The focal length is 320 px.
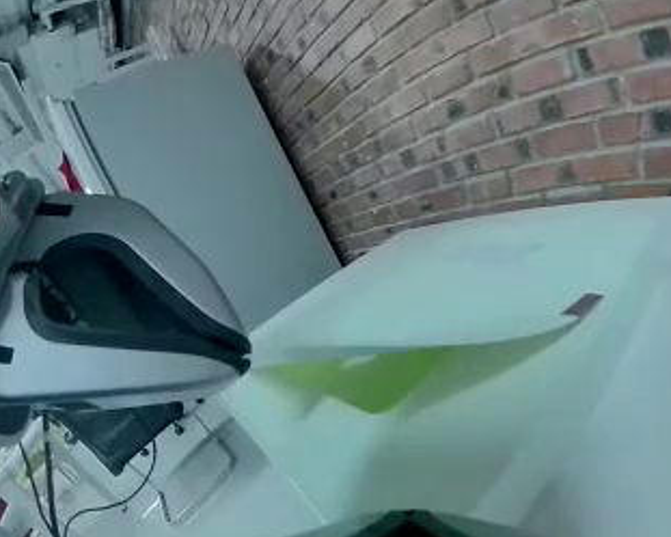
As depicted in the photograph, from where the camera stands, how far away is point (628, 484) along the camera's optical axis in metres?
0.094

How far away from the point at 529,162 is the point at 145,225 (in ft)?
2.066

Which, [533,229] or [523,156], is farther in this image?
[523,156]

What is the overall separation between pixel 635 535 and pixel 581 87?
1.973 feet

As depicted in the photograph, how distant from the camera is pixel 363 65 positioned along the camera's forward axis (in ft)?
2.473

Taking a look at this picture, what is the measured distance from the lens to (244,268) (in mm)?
989

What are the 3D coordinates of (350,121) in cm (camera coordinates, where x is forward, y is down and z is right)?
(88.2, -39.6, 3.1)

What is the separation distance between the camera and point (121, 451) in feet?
4.392

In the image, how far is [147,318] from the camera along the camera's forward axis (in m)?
0.138

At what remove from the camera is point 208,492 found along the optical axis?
1.390m

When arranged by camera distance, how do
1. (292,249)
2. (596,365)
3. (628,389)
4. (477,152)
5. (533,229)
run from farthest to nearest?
(292,249) > (477,152) > (533,229) > (596,365) > (628,389)

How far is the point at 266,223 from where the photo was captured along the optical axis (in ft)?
3.395

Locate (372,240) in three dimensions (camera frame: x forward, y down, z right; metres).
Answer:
(1.064, -0.092, 0.116)

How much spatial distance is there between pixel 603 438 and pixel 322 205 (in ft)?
3.711

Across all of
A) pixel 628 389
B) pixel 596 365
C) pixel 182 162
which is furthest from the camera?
pixel 182 162

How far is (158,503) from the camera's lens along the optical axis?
1.539 meters

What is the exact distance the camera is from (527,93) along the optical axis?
497 millimetres

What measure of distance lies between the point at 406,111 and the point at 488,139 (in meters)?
0.212

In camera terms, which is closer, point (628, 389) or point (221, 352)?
point (221, 352)

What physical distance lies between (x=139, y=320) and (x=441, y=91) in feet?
2.278

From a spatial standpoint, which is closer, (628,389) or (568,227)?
(628,389)

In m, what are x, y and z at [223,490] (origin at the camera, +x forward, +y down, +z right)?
(1.371, 1.057, -0.610)

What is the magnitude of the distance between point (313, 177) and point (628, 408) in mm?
1116
